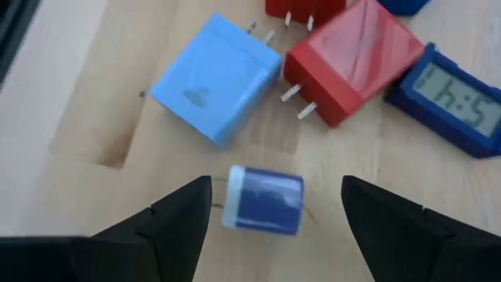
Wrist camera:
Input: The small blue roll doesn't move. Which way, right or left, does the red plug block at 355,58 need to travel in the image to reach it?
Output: Left.
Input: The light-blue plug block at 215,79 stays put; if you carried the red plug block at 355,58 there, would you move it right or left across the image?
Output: Left.
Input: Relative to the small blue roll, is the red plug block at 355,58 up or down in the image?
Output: Up.
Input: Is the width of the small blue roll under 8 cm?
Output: Yes.
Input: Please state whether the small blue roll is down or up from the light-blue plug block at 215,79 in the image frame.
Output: Down.
